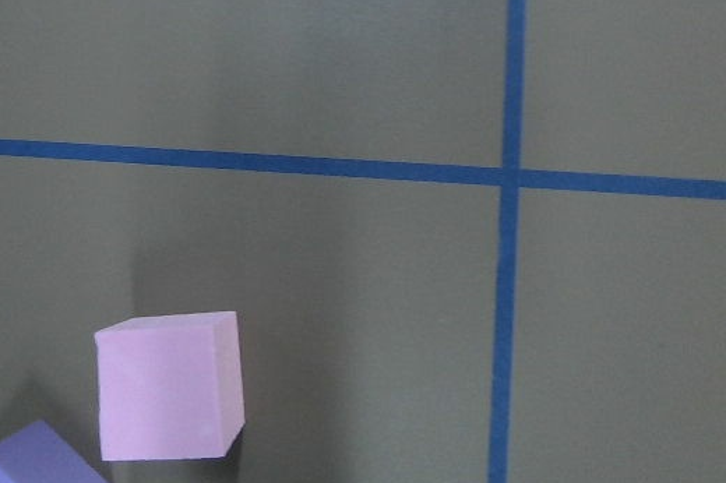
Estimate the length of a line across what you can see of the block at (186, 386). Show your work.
Real size ≈ 7.7 cm
Endpoints: (99, 391), (241, 383)
Size in the image = √((241 − 99)² + (391 − 383)²) = 142 px
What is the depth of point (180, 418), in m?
0.309
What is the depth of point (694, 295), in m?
0.344
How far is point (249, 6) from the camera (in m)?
0.379
